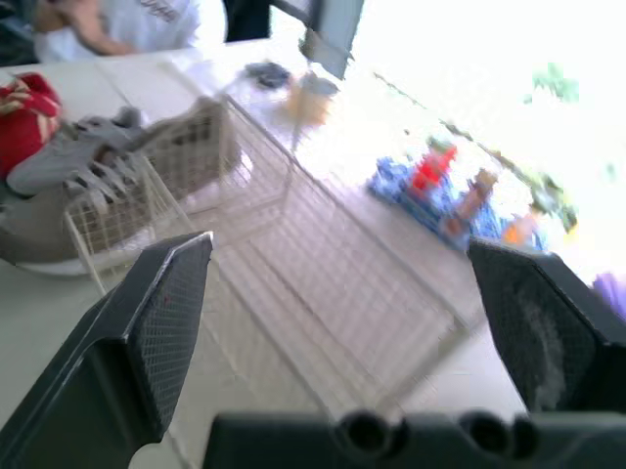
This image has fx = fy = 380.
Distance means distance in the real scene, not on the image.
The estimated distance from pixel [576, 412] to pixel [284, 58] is 0.881 meters.
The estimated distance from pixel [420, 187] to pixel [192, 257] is 0.478 meters.
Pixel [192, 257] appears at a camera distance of 0.087 meters.
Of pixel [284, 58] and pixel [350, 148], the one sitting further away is pixel [284, 58].
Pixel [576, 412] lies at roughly 0.063 meters from the camera.
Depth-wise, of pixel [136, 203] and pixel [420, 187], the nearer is pixel [136, 203].
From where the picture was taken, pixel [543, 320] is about 0.071 meters away.
